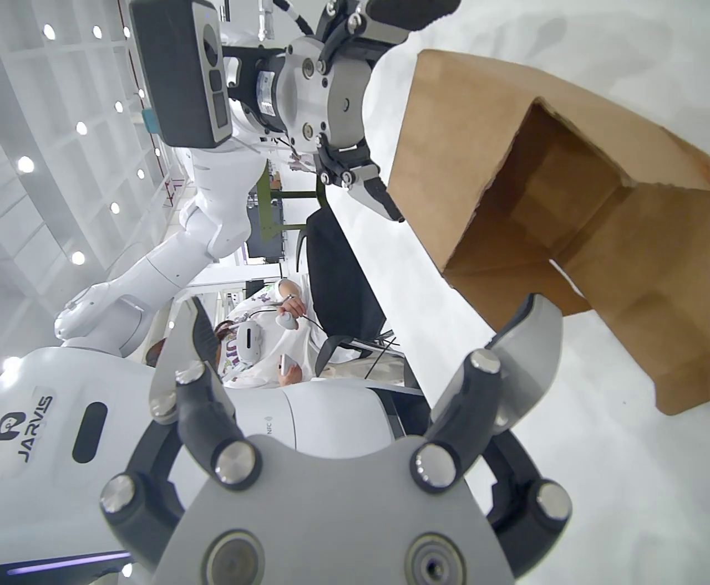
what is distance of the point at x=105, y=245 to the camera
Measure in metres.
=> The camera is 4.545 m from the point at x=105, y=245.
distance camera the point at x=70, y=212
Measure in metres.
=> Looks like 3.881 m.
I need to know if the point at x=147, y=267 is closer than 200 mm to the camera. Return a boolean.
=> false
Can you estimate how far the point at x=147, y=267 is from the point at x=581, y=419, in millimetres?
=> Looks like 600 mm.
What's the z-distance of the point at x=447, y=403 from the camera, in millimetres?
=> Roughly 72 mm.
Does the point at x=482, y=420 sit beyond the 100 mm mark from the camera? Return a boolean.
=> false
